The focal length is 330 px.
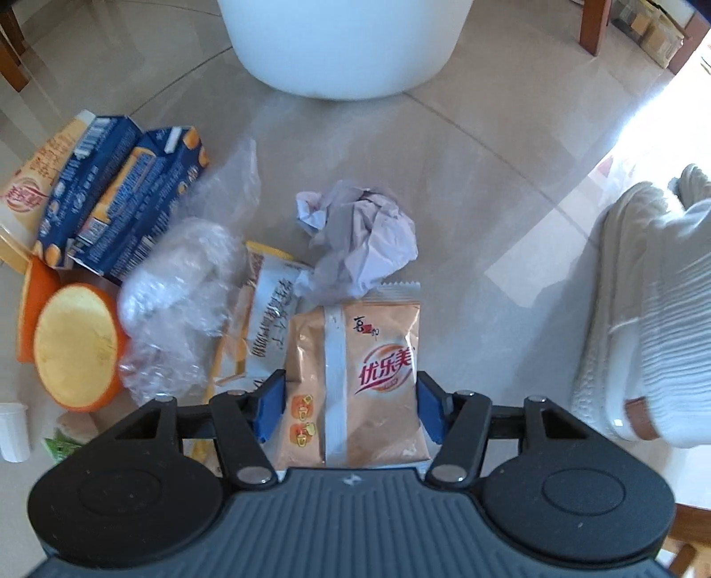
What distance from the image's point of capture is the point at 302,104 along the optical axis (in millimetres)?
238

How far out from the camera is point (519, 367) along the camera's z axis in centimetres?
20.9

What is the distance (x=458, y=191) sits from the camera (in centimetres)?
23.2

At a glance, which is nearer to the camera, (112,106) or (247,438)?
(247,438)

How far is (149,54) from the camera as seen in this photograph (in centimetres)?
24.8

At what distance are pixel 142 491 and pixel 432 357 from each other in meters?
0.186

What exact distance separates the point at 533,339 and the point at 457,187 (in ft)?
0.412

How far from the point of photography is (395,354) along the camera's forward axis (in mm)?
133

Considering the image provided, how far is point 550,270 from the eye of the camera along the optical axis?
0.223 meters

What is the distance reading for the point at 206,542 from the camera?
3.9 cm

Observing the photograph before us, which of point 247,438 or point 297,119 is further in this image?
point 297,119

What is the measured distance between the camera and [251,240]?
218 millimetres

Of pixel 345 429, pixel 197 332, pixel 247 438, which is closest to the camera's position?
pixel 247 438

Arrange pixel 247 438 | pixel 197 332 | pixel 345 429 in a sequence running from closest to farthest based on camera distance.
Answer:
pixel 247 438
pixel 345 429
pixel 197 332

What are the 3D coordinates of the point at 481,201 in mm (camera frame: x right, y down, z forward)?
(94, -74, 231)

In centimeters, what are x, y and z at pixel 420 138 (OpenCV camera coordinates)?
(5.0, -12.8, 23.9)

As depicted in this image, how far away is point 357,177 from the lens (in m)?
0.229

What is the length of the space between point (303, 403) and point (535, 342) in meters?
0.172

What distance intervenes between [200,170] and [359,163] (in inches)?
4.77

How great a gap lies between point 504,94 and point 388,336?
0.914 ft

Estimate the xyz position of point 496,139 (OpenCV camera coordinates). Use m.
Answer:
(0.119, -0.137, 0.243)

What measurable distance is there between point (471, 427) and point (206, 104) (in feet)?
0.994

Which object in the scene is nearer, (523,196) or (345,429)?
(345,429)
